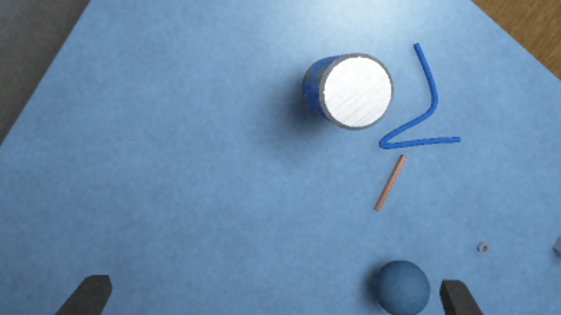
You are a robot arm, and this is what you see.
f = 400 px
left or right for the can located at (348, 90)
Right
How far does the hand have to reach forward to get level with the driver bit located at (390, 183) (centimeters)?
About 30.9 cm
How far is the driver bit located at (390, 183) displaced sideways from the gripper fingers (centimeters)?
10.8 cm to the right
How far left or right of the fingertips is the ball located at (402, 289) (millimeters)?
117 mm to the right
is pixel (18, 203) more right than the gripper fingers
No
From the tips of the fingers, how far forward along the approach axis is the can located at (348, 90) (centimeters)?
About 22.9 cm
